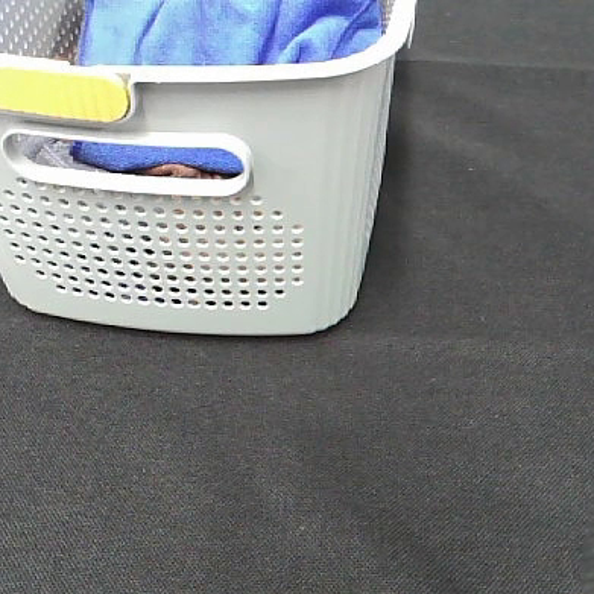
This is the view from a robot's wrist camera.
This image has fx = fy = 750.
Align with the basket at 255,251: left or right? left
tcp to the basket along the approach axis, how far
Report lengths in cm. 29.1 centimetres
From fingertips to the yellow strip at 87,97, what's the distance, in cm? 25.9 centimetres
